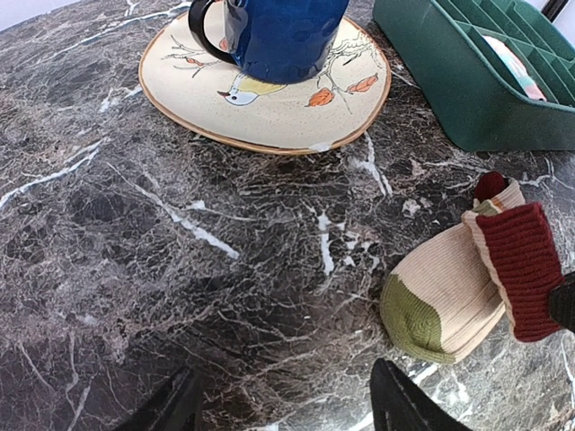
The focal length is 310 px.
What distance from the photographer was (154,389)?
143 millimetres

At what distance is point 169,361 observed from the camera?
15.0cm

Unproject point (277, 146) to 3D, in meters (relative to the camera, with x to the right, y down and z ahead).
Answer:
(-0.002, -0.041, 0.180)

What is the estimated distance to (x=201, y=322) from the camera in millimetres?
161

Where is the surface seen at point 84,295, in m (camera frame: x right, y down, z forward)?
(-0.118, 0.048, 0.157)

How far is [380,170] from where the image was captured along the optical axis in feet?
0.705

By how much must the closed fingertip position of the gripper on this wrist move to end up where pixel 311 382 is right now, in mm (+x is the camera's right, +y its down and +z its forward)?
(15, 40, 64)

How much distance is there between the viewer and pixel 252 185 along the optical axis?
19.8 centimetres

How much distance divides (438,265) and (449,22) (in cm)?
18.4

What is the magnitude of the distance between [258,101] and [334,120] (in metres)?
0.057

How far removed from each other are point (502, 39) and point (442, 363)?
0.318 m

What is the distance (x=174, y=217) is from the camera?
7.24 inches

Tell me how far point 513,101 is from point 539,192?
133 millimetres

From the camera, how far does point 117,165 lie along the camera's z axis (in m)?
0.194

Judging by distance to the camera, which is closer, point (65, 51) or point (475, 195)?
point (475, 195)

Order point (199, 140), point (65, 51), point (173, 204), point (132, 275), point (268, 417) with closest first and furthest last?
point (268, 417) < point (132, 275) < point (173, 204) < point (199, 140) < point (65, 51)

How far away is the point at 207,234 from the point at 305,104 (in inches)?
4.67

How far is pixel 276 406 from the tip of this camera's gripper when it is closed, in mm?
76

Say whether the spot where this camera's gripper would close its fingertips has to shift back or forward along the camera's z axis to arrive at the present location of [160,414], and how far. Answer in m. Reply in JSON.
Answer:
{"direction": "back", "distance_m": 0.032}

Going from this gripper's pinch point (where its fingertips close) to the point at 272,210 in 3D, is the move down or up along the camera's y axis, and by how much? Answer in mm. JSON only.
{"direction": "up", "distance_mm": 56}

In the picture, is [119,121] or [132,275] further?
[119,121]

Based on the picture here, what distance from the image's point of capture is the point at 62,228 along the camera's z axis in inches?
6.75

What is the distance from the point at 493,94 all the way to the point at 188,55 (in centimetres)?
23.9

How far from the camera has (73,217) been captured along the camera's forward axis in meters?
0.175

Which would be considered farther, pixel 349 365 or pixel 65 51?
pixel 65 51

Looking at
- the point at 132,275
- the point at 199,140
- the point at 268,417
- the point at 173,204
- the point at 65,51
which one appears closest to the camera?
the point at 268,417

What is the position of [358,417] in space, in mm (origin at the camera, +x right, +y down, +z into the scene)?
(45, 115, 147)
